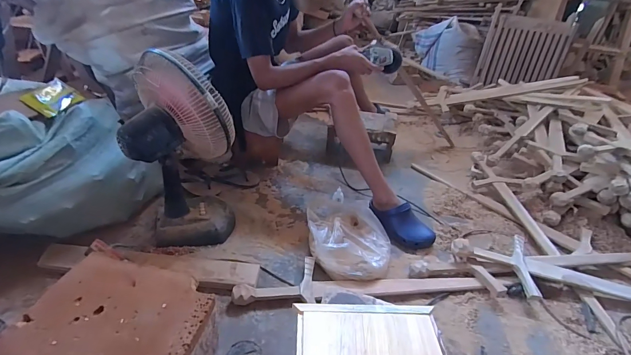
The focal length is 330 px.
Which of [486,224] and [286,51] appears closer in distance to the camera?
[486,224]

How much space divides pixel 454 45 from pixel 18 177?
2.703 metres

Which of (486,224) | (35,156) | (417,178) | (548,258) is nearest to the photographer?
(35,156)

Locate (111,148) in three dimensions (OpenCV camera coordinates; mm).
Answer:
(-636, -92, 1023)

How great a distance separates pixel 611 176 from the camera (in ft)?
4.156

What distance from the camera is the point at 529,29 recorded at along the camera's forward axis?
2164mm

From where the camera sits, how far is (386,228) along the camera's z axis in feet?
3.736

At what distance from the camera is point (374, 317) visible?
658mm

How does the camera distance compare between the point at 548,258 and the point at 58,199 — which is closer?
the point at 58,199

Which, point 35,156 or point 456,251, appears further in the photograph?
point 456,251

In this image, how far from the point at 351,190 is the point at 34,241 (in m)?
1.122

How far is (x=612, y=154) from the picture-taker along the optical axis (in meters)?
1.282

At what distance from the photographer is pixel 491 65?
2.298 meters

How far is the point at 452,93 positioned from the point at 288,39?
1.217 metres

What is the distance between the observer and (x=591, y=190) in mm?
1282

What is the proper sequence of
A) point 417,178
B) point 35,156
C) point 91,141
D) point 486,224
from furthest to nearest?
point 417,178 > point 486,224 > point 91,141 > point 35,156

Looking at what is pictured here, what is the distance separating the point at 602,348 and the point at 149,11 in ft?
5.487

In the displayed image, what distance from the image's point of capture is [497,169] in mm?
1597

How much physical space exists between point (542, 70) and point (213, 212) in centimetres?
237.1

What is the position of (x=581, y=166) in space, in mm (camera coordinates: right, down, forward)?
(1115, -44, 1372)

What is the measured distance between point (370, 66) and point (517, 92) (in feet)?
3.626

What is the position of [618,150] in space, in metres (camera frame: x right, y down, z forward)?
(1.163, -0.104, 1.256)

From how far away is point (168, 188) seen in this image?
102.8 centimetres
